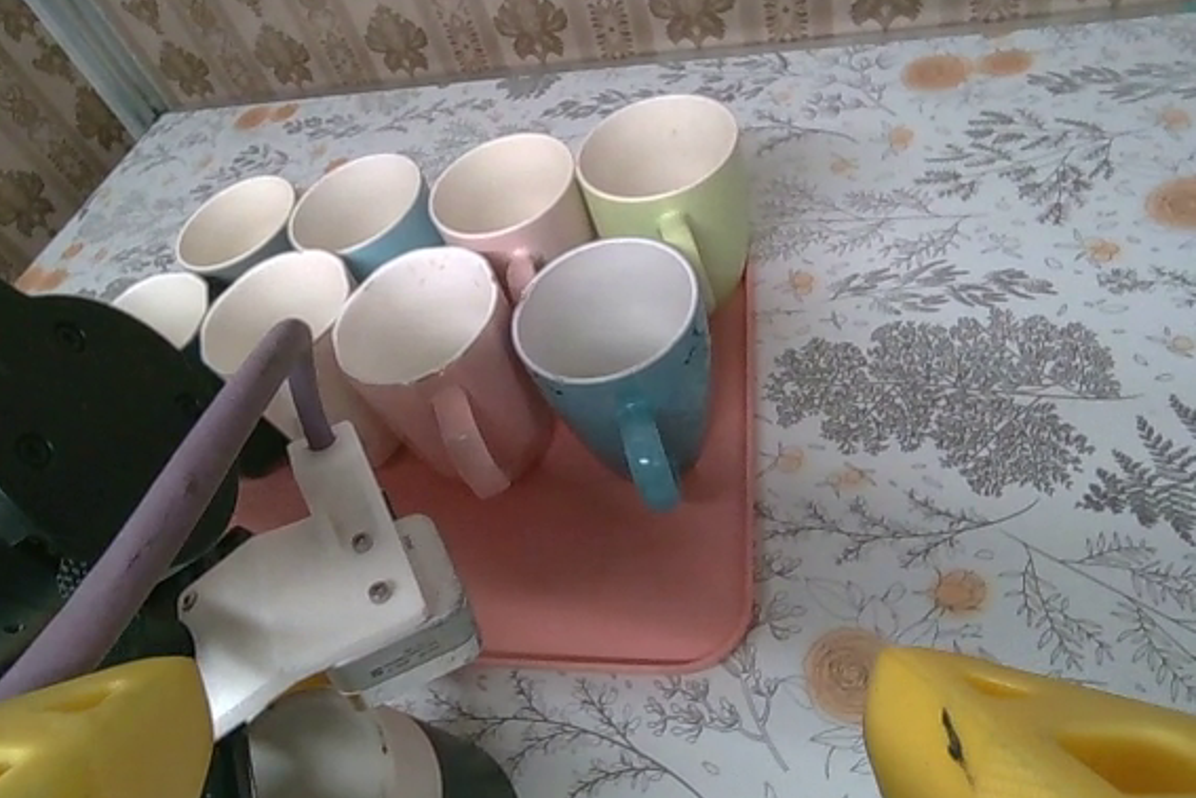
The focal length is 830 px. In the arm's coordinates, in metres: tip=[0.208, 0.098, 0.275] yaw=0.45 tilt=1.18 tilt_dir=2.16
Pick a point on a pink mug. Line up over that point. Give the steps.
Pink mug: at (509, 203)
Where the gripper would land: below the picture
Offset right in the picture ~ -0.070 m
Offset up in the picture ~ 0.349 m
Picture right, in the arm's axes = (cos(yaw), sin(yaw)) = (cos(0.45), sin(0.45)) = (0.900, 0.435)
Picture up, in the arm's axes = (-sin(yaw), cos(yaw)) = (-0.435, 0.900)
Move = offset right * picture right + offset up * picture up = -0.070 * (0.900, 0.435) + 0.349 * (-0.435, 0.900) = (-0.215, 0.284) m
Target = tip + move = (0.208, 0.098) + (-0.215, 0.284) = (-0.007, 0.382) m
Distance to move = sqrt((-0.215)**2 + 0.284**2) = 0.356 m
Lined up already (within 0.02 m)? 0.356 >= 0.02, so no
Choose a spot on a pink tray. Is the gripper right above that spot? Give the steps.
Pink tray: at (585, 579)
Where the gripper would land: below the picture
Offset right in the picture ~ -0.058 m
Offset up in the picture ~ 0.150 m
Picture right, in the arm's axes = (cos(yaw), sin(yaw)) = (cos(0.45), sin(0.45)) = (0.900, 0.435)
Picture up, in the arm's axes = (-sin(yaw), cos(yaw)) = (-0.435, 0.900)
Move = offset right * picture right + offset up * picture up = -0.058 * (0.900, 0.435) + 0.150 * (-0.435, 0.900) = (-0.117, 0.110) m
Target = tip + move = (0.208, 0.098) + (-0.117, 0.110) = (0.091, 0.208) m
Distance to move = sqrt((-0.117)**2 + 0.110**2) = 0.161 m
Lined up (within 0.02 m)? 0.161 >= 0.02, so no
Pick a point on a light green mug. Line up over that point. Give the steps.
Light green mug: at (659, 165)
Where the gripper would land: below the picture
Offset right in the picture ~ 0.016 m
Offset up in the picture ~ 0.346 m
Picture right, in the arm's axes = (cos(yaw), sin(yaw)) = (cos(0.45), sin(0.45)) = (0.900, 0.435)
Picture up, in the arm's axes = (-sin(yaw), cos(yaw)) = (-0.435, 0.900)
Move = offset right * picture right + offset up * picture up = 0.016 * (0.900, 0.435) + 0.346 * (-0.435, 0.900) = (-0.136, 0.318) m
Target = tip + move = (0.208, 0.098) + (-0.136, 0.318) = (0.072, 0.416) m
Distance to move = sqrt((-0.136)**2 + 0.318**2) = 0.346 m
Lined up already (within 0.02 m)? 0.346 >= 0.02, so no
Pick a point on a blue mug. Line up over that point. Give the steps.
Blue mug: at (363, 214)
Where the gripper would land: below the picture
Offset right in the picture ~ -0.159 m
Offset up in the picture ~ 0.367 m
Picture right, in the arm's axes = (cos(yaw), sin(yaw)) = (cos(0.45), sin(0.45)) = (0.900, 0.435)
Picture up, in the arm's axes = (-sin(yaw), cos(yaw)) = (-0.435, 0.900)
Move = offset right * picture right + offset up * picture up = -0.159 * (0.900, 0.435) + 0.367 * (-0.435, 0.900) = (-0.303, 0.261) m
Target = tip + move = (0.208, 0.098) + (-0.303, 0.261) = (-0.095, 0.359) m
Distance to move = sqrt((-0.303)**2 + 0.261**2) = 0.400 m
Lined up already (within 0.02 m)? 0.400 >= 0.02, so no
